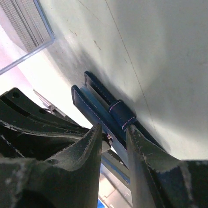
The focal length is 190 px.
(1) Is distance camera to the holder near [100, 104] smaller than 30cm?
Solution: Yes.
(2) Is distance camera to point [141, 112] smaller than 30cm?
Solution: Yes.
(3) Is distance camera to point [27, 19] smaller than 10cm?
Solution: No.
(4) Is distance camera to point [99, 82] smaller than 37cm?
Solution: Yes.
